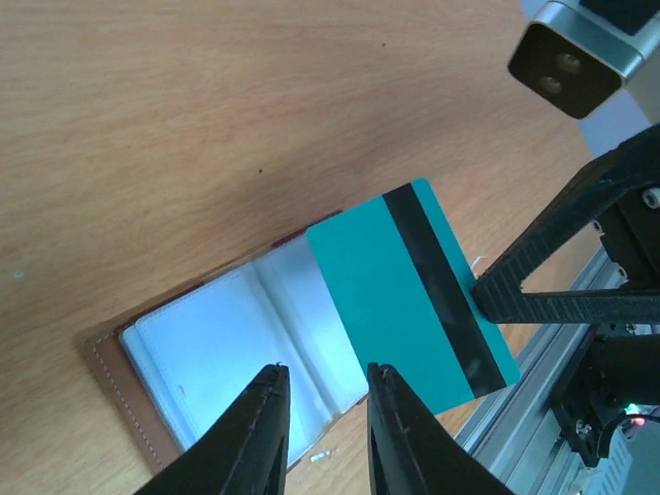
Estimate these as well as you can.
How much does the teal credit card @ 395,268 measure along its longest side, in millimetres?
84 millimetres.
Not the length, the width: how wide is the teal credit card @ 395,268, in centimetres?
5.3 centimetres.
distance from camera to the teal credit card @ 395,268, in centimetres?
15.8 centimetres.
